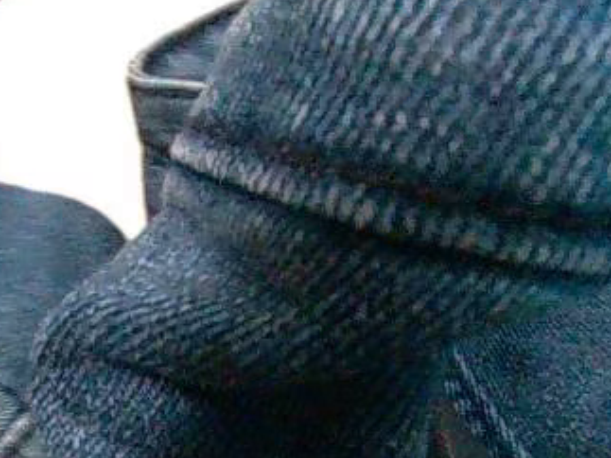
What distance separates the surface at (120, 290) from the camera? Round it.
2 in or so.

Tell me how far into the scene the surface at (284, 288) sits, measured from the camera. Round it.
Around 2 in.

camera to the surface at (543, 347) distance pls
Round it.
Depth: 4 in.

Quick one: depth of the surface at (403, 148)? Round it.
I'd estimate 2 in.

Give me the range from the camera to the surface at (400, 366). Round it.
Roughly 2 in from the viewpoint.

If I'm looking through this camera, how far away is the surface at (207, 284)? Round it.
2 in.

